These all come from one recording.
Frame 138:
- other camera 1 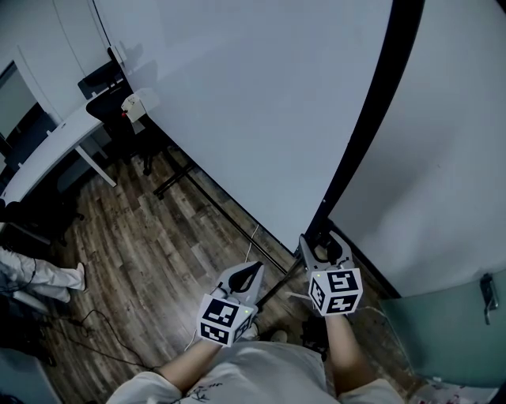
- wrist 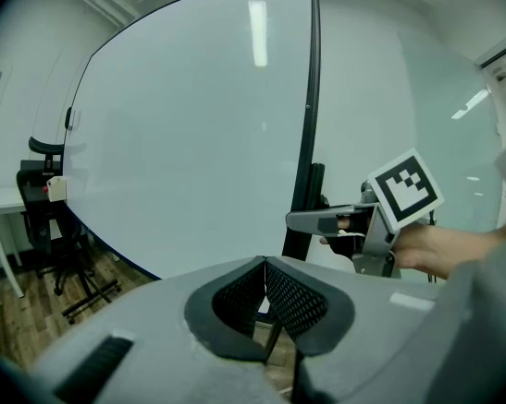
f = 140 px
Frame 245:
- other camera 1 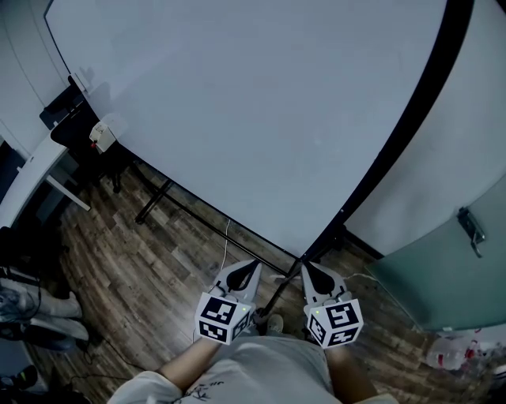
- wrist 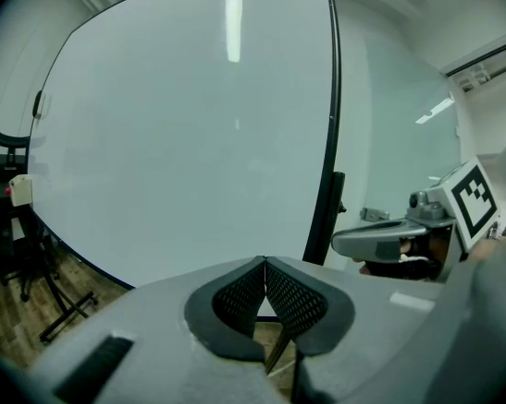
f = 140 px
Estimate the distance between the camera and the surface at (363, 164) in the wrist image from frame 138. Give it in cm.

59.5

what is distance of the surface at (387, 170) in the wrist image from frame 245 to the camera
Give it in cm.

60.2

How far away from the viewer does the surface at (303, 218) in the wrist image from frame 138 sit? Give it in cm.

19.0

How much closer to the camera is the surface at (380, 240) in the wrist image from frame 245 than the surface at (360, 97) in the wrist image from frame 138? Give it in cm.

41.9

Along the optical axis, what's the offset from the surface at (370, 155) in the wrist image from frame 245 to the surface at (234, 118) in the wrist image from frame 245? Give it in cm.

-9.9

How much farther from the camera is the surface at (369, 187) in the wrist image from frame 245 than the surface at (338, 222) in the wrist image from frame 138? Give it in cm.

52.3

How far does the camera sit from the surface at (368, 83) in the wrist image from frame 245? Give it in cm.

57.1

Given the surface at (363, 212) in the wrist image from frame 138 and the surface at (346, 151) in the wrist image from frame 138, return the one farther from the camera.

surface at (346, 151) in the wrist image from frame 138

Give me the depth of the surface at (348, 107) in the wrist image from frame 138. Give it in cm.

56.0

